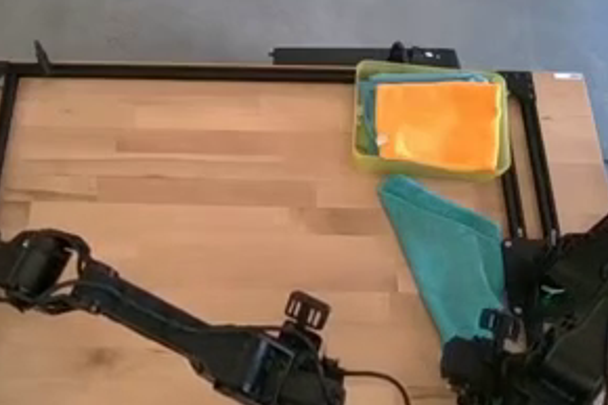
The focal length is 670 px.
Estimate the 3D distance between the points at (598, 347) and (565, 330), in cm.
3.6
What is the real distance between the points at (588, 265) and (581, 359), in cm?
20.5
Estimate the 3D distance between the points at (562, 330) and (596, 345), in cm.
3.5
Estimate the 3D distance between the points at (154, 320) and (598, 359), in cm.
47.8
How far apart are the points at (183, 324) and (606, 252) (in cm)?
54.8
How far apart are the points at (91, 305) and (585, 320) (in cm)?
52.7
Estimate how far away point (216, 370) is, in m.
0.722
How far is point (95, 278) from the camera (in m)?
0.701
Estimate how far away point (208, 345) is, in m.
0.728
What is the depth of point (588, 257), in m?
0.875
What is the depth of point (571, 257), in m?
0.890
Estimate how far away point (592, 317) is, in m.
0.711
